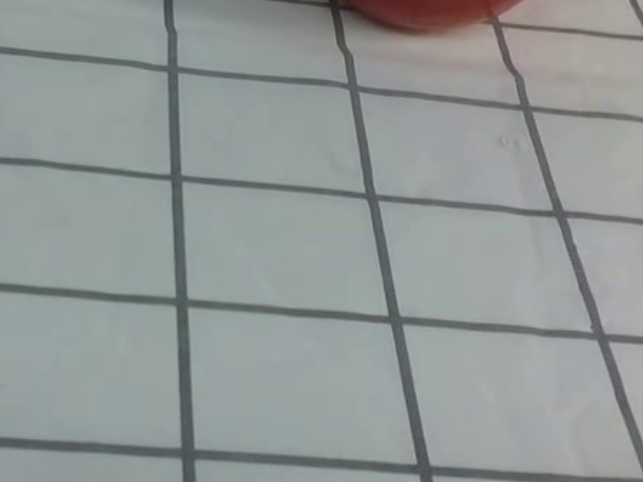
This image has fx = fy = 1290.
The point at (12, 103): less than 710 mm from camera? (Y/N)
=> Y.
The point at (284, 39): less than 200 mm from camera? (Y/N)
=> N.
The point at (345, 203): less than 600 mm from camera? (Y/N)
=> Y.
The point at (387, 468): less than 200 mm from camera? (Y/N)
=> N.
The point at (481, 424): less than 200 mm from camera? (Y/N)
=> N.
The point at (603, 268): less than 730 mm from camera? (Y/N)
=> Y.
